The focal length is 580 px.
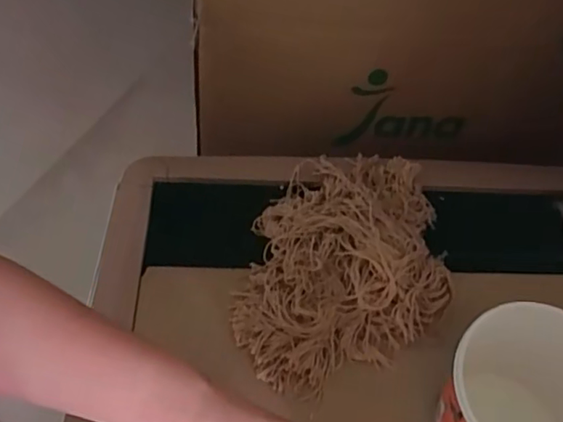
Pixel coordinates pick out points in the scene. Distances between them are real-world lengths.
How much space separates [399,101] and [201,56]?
0.305 meters

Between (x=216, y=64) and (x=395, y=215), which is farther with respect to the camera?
(x=216, y=64)

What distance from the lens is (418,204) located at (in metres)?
0.749

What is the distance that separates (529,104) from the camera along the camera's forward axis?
885 millimetres

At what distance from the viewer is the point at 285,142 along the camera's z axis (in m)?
0.985

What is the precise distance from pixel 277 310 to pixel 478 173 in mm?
379

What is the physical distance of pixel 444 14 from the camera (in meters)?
0.782

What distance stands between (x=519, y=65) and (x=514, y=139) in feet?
0.416

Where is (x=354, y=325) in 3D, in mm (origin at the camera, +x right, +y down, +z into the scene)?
(83, 129, 661)

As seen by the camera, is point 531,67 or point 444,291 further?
point 531,67

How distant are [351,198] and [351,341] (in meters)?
0.173

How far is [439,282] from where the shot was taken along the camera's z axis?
0.652 m

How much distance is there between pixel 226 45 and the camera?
82.7 centimetres

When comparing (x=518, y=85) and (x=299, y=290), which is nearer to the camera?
(x=299, y=290)

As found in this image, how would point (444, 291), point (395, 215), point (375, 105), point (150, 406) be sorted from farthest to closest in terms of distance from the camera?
point (375, 105) > point (395, 215) > point (444, 291) > point (150, 406)

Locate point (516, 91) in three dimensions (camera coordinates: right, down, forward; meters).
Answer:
(0.352, -0.180, 0.874)

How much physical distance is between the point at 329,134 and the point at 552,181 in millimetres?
344

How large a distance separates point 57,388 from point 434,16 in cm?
65.2

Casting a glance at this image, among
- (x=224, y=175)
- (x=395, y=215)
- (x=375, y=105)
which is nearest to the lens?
(x=395, y=215)

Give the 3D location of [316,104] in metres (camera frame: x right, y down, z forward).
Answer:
(0.054, -0.166, 0.904)

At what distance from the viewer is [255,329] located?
2.132 ft

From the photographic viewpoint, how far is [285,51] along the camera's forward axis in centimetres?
82.8

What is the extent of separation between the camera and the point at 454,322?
72.0cm
